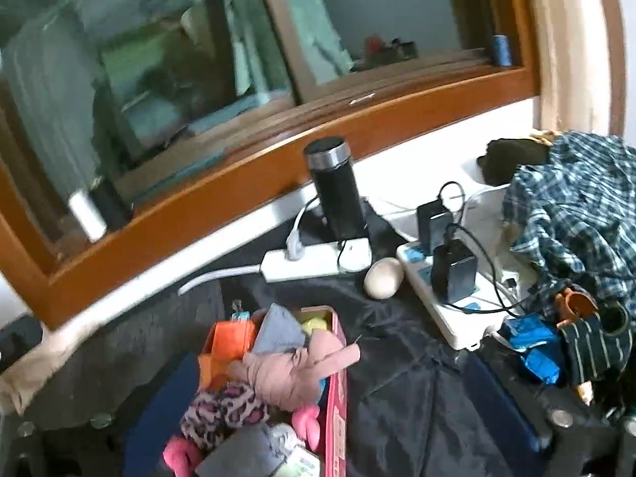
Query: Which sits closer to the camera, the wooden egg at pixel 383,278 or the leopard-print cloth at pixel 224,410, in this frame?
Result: The leopard-print cloth, by the look of it.
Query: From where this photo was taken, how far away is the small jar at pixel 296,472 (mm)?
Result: 243 millimeters, roughly.
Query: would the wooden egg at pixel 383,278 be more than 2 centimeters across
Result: yes
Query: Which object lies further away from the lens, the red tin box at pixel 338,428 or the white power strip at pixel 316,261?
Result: The white power strip.
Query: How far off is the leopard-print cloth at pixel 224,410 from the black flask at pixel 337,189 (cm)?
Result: Roughly 34.0 centimeters in a straight line.
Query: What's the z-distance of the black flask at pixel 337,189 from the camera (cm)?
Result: 46.6 centimeters.
